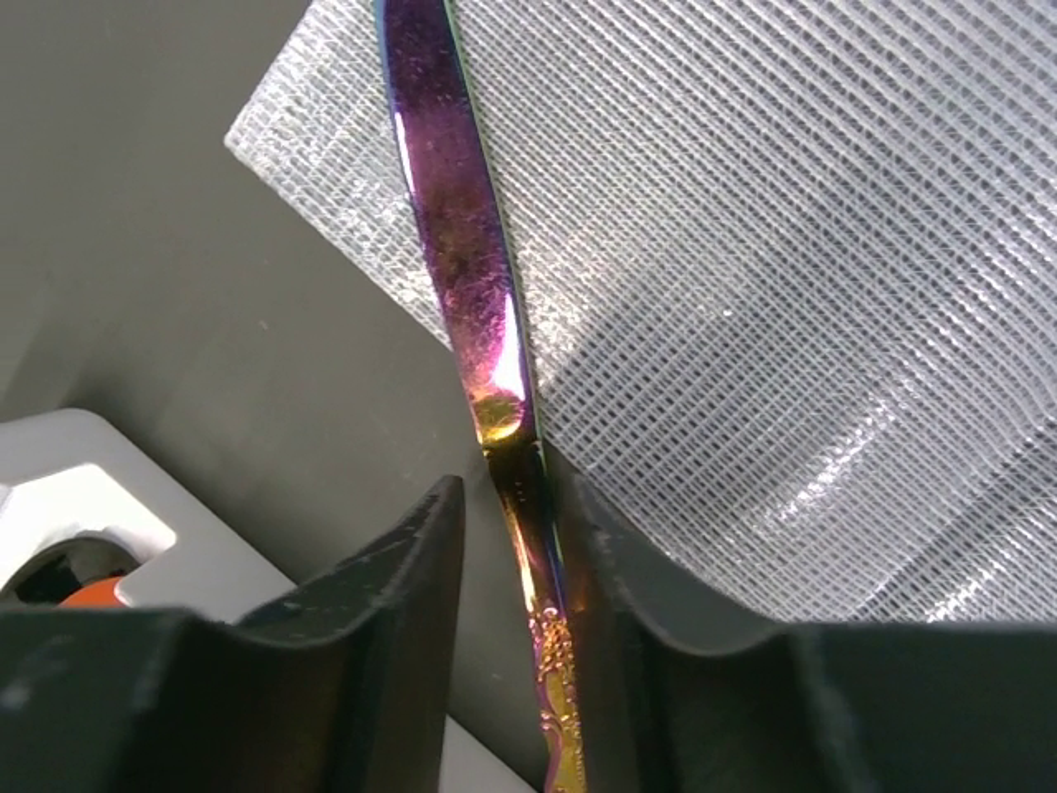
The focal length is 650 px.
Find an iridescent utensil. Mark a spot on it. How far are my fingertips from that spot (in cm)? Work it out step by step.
Where the fingertips would meet: pixel (512, 490), depth ≈ 14.9 cm
Iridescent utensil: pixel (438, 141), depth ≈ 13.6 cm
Ahead = object depth - fingertip depth = 13.6 - 14.9 = -1.3 cm
Right of the fingertips ≈ -1.5 cm
Down from the fingertips ≈ -7.5 cm
Distance = √(ahead² + right² + down²) = √((-1.3)² + (-1.5)² + (-7.5)²) = 7.8 cm
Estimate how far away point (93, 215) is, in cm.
16.0
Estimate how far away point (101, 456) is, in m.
0.161
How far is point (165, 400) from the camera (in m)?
0.168
